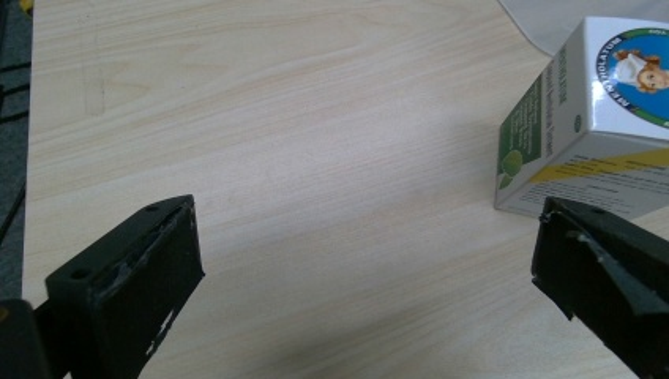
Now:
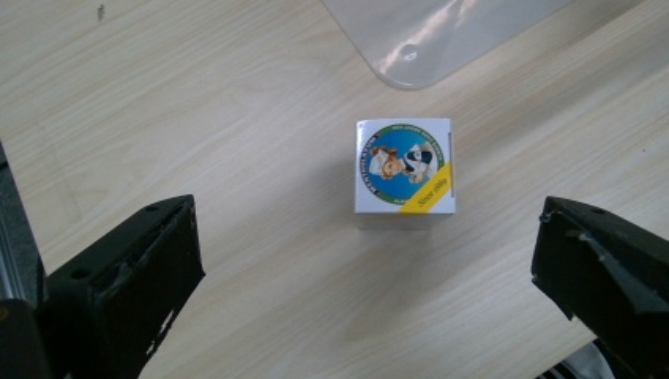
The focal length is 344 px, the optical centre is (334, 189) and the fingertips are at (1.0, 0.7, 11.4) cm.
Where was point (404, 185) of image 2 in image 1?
out of view
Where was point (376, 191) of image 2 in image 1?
[629, 106]
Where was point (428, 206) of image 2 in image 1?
out of view
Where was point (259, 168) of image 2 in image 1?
[364, 105]
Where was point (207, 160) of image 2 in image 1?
[295, 81]
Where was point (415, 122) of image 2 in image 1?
out of view
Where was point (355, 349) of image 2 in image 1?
out of view
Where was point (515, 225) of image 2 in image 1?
out of view
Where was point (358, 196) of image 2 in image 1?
[596, 109]
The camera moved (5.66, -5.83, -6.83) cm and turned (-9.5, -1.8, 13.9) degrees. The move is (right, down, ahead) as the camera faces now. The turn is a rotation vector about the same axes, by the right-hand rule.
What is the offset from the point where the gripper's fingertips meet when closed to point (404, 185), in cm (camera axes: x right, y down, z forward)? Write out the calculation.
In image 1: out of view, so can't triangulate
Estimated depth ≈ 15.2 cm
Right of the camera = (x − centre x) × depth / focal length = (404 − 334) × 15.2 / 344 = 3.1 cm
Down from the camera = (y − centre y) × depth / focal length = (185 − 189) × 15.2 / 344 = -0.2 cm
From the fingertips = (right, down, depth) − fingertips = (3.1, -0.2, 15.2) − (1.0, 0.7, 11.4) = (2.1, -0.9, 3.8) cm
If I closed now, would that point be between the fingertips? no
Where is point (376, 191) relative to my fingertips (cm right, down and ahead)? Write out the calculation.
In image 1: (629, 106)
Lens distortion: small
With the camera's turn undone = (629, 106) rotated by (9.5, 1.8, -13.9) degrees = (633, -40)
Disparity in x = 633 − 376 = 257 px
Pixels from centre = 633 − 334 = 299 px
Depth = (focal length × move right − pixels from centre × move ahead) / disparity = (344 × 5.66 − 299 × (-6.83)) / 257 = (1947.04 − (-2042.17)) / 257 = 3989.21 / 257 = 15.5 cm
Right of the camera = (x − centre x) × depth / focal length = (376 − 334) × 15.5 / 344 = 1.9 cm
Down from the camera = (y − centre y) × depth / focal length = (191 − 189) × 15.5 / 344 = 0.1 cm
From the fingertips = (right, down, depth) − fingertips = (1.9, 0.1, 15.5) − (1.0, 0.7, 11.4) = (0.9, -0.6, 4.1) cm
If I closed now, would that point be between the fingertips? no
